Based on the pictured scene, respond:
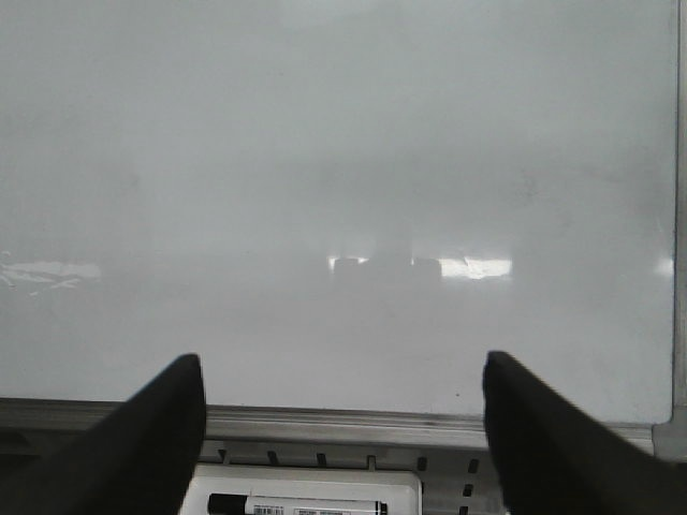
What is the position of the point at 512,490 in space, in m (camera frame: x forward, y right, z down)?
(0.098, 0.031, 0.045)

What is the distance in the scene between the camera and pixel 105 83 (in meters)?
0.310

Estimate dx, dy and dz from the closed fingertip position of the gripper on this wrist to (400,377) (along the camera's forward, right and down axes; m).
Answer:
(0.185, 0.030, 0.043)

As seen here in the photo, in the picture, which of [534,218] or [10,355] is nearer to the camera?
[534,218]

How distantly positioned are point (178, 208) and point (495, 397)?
249mm

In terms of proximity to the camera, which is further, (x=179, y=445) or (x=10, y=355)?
(x=10, y=355)

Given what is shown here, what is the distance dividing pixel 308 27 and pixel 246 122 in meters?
0.064

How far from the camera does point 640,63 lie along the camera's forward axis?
0.924ft

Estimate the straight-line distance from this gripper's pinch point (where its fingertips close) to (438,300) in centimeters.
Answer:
18.8

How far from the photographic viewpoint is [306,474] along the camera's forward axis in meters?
0.427

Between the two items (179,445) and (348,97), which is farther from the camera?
(348,97)

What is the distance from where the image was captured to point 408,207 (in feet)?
0.977

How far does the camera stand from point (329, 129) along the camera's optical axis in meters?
0.300

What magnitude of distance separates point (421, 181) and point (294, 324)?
0.362 ft

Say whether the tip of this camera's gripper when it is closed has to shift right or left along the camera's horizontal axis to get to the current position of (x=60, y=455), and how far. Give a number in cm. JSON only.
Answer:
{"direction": "left", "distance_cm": 4.2}

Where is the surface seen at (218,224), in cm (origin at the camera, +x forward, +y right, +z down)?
(30.9, -7.6, -1.3)

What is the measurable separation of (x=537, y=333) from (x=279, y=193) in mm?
166

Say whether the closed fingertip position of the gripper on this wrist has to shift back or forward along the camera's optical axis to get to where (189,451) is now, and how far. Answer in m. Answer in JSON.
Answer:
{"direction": "back", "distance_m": 0.021}

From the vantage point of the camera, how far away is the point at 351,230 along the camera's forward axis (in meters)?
0.301

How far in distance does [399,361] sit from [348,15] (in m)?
0.197

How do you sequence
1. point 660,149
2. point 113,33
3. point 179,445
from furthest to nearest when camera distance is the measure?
point 113,33, point 660,149, point 179,445

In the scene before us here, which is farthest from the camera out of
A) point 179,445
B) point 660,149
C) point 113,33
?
point 113,33

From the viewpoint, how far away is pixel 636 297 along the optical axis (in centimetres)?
28.8

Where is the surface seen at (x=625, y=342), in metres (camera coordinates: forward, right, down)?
(0.290, 0.152, 0.053)

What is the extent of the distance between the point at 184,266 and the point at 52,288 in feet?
0.274

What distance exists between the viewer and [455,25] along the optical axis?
0.949 feet

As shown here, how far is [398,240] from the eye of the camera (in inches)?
11.78
